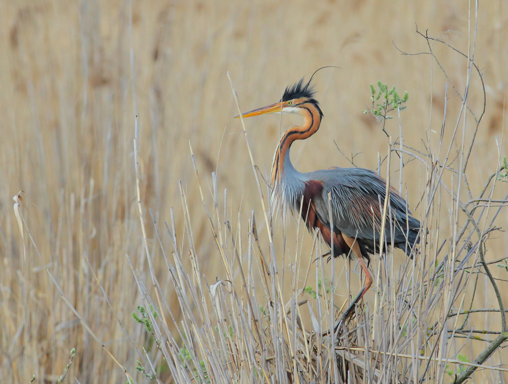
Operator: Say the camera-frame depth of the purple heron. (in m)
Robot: 2.09 m
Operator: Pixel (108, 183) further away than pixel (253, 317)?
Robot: yes
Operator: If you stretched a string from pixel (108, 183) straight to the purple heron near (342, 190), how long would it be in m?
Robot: 0.87 m
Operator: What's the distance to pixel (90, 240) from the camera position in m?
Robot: 2.47 m
